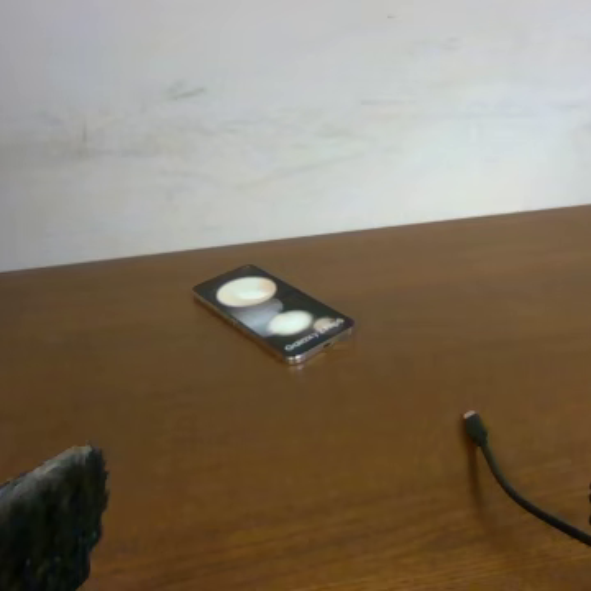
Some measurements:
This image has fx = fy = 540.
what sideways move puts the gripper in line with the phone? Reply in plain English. 6.1cm left to line up with the phone.
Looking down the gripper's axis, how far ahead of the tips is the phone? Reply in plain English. 32.5cm in the pointing direction.
